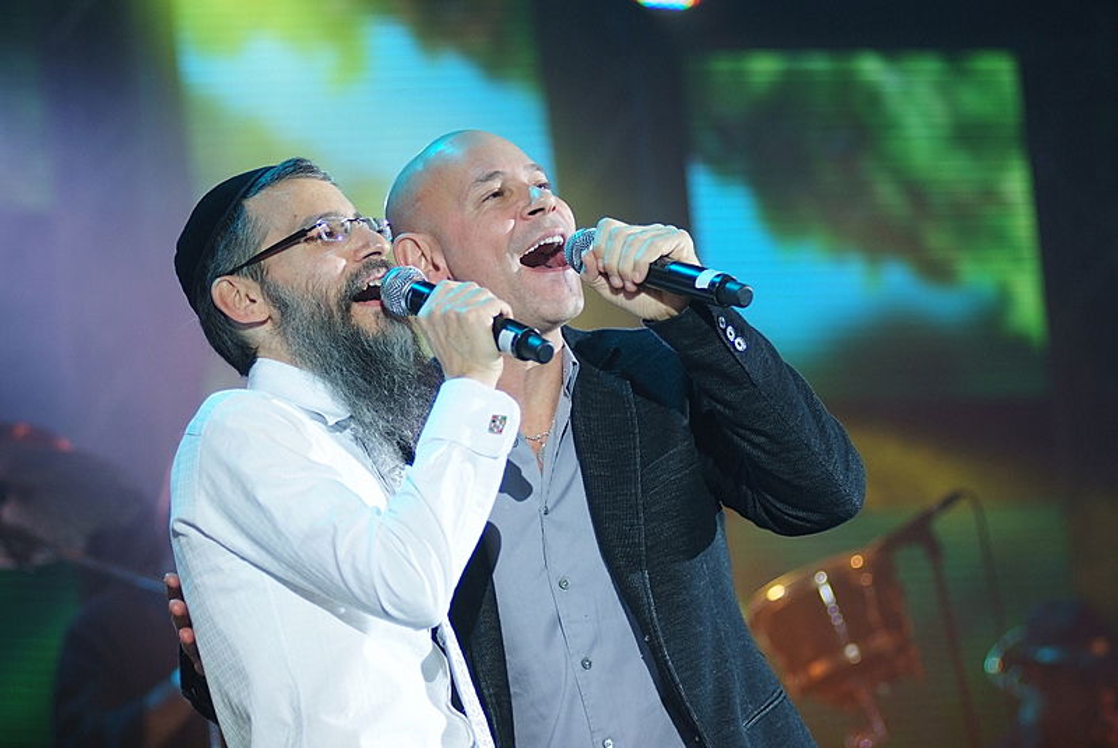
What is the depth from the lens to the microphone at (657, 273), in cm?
502.5
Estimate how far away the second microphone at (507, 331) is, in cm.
483.4
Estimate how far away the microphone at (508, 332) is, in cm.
483.4
